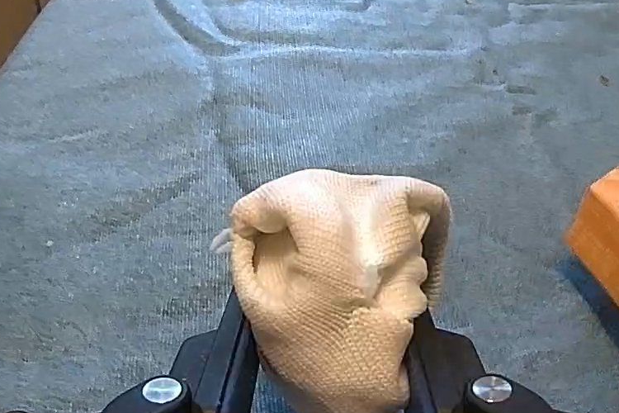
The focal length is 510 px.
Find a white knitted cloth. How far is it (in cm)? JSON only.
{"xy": [333, 258], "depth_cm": 8.6}
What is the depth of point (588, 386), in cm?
14.8
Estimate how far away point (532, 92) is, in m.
0.284
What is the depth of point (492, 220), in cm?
20.5
